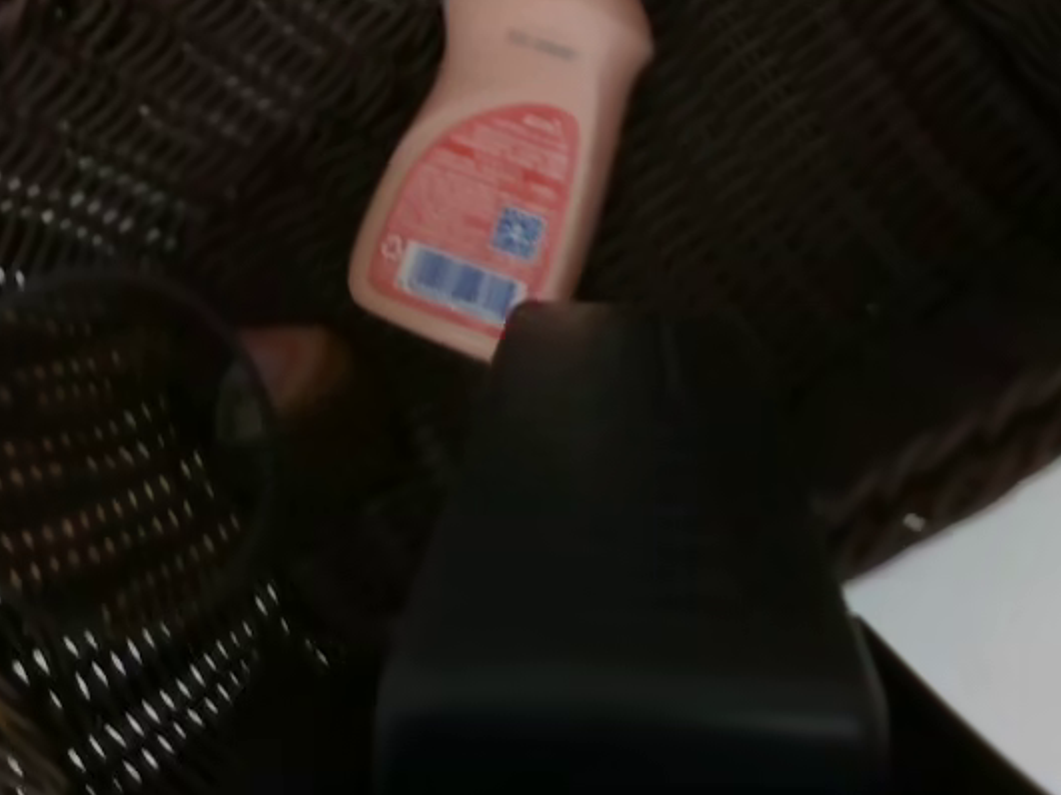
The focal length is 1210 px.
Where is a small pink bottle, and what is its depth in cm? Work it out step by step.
Position in the image: (510, 196)
Edges: (435, 77), (617, 145)
Apparent span = sqrt((617 - 435)**2 + (145 - 77)**2) = 194 px
Actual span ~ 4.6 cm
Depth = focal length * actual span / apparent span = 1210 * 4.6 / 194 = 28.7 cm
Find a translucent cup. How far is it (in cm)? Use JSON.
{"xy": [102, 438], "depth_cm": 31.0}
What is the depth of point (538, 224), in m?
0.281
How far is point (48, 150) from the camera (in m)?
0.287
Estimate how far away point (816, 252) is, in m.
0.297
